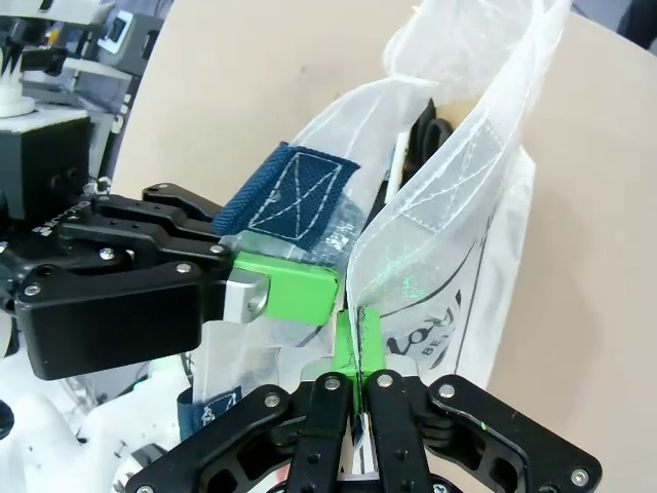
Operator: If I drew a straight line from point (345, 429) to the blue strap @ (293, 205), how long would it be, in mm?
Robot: 76 mm
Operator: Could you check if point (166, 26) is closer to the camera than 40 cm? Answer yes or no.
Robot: no
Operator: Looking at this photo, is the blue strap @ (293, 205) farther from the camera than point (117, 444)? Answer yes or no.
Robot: no
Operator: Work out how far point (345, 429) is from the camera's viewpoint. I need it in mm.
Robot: 90 mm
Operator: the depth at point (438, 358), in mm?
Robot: 332 mm
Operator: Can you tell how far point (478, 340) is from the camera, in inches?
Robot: 13.0 in
